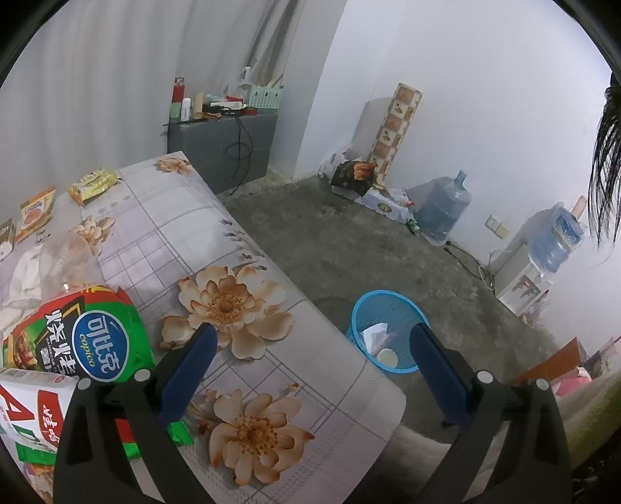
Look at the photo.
1. What distance separates the spot at pixel (375, 415) from the camera? Roughly is fine.
181 millimeters
2. Depth reading at the spot at pixel (167, 234)? Roughly is fine.
265 millimeters
3. Between the spot at pixel (497, 197) and the spot at pixel (496, 328), which is nearer the lens?
the spot at pixel (496, 328)
4. Q: distance between the spot at pixel (496, 328) and the spot at pixel (417, 424)? Roughly is fine.
821 millimeters
